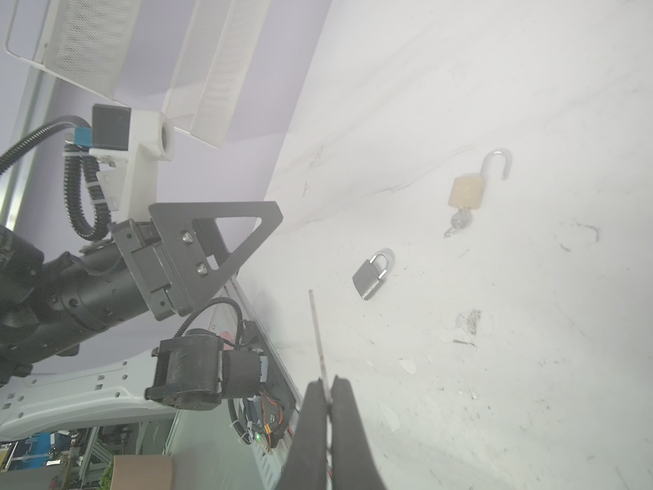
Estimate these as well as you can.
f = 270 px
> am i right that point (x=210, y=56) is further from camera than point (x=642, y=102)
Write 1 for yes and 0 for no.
1
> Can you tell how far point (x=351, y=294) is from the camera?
Approximately 32.9 cm.
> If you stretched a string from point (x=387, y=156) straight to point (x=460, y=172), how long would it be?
~10.3 cm
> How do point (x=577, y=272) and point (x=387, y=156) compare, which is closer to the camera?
Point (x=577, y=272) is closest.
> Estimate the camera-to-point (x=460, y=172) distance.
The camera is 25.1 cm from point (x=460, y=172).
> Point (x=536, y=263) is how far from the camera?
Its depth is about 19.0 cm.
